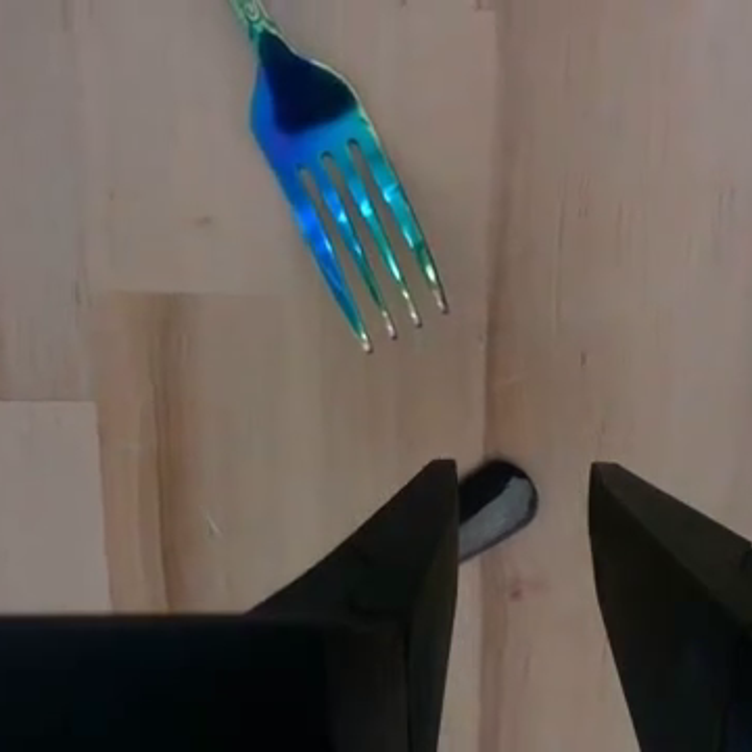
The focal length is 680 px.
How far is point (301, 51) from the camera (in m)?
0.152
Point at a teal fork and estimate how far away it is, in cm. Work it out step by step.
Pixel: (343, 224)
Endpoints: (280, 185), (378, 138)
Apparent size = sqrt((378 - 280)^2 + (185 - 138)^2) = 109 px
Actual size: about 2.5 cm
Distance from the camera = focal length * actual size / apparent size = 680 * 2.5 / 109 = 15.6 cm
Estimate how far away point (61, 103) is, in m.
0.149
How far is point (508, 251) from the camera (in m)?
0.162
